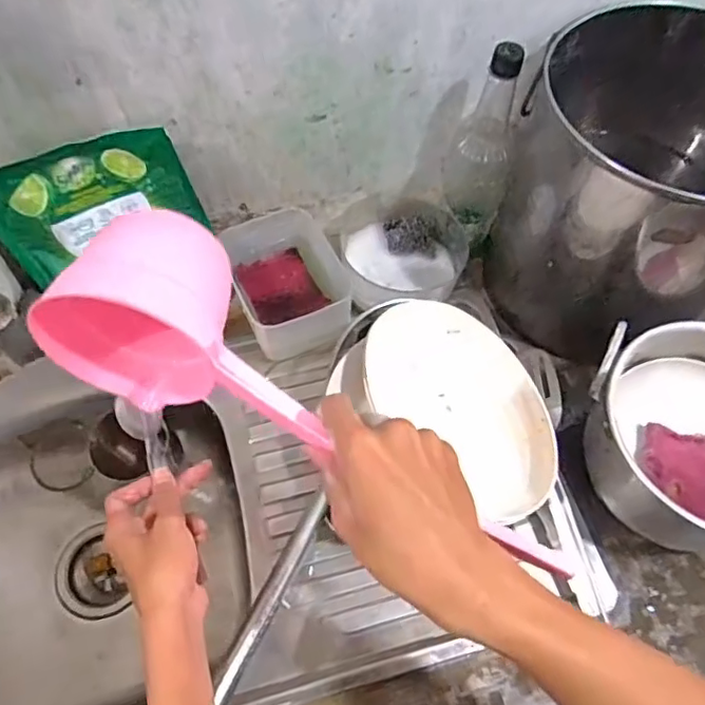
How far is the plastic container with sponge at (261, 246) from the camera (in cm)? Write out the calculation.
Edges: (267, 214), (314, 349)
Actual size ≈ 17.2 cm
Size in the image = sqrt((314 - 267)^2 + (349 - 214)^2) = 143 px
Focal length ≈ 600 px
Depth = focal length * actual size / size in the image = 600 * 17.2 / 143 = 72.2 cm
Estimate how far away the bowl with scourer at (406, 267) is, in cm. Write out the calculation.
Edges: (341, 251), (469, 251)
Actual size ≈ 15.7 cm
Size in the image = 469 - 341 = 128 px
Depth = focal length * actual size / size in the image = 600 * 15.7 / 128 = 73.6 cm
